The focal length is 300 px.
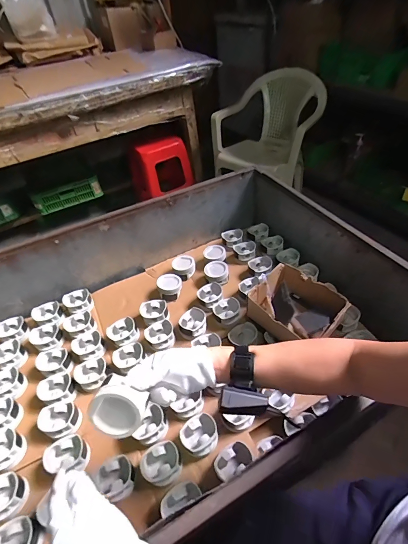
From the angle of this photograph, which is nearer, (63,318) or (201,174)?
(63,318)

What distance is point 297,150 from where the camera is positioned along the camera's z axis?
4.761 feet

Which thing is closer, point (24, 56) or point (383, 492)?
point (383, 492)

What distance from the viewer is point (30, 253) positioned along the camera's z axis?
2.807 ft

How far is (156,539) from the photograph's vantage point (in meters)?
0.371

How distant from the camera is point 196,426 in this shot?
2.116 ft

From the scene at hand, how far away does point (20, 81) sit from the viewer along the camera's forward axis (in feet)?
4.947

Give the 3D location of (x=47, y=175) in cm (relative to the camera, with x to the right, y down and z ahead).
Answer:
(-105.2, -64.8, 209.3)

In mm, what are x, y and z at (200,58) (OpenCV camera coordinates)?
(-15, -1096, 1565)

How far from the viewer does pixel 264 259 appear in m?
0.970

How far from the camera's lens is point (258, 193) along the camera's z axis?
3.453 feet

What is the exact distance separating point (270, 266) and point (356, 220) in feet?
3.787

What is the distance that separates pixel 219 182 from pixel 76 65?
1.206 meters

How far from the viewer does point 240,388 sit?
44.3 centimetres

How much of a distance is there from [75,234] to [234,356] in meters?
0.635

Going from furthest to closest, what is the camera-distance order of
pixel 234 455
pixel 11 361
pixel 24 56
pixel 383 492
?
pixel 24 56
pixel 11 361
pixel 234 455
pixel 383 492

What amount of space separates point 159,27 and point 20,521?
6.947 feet

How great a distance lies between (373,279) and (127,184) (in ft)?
6.220

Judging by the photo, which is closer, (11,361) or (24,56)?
(11,361)

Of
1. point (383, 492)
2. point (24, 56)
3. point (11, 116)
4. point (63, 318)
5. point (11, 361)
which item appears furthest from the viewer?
point (24, 56)

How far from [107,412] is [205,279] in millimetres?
582

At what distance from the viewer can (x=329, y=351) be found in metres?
0.434

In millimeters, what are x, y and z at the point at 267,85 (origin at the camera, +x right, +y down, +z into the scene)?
(338, -986, 1597)
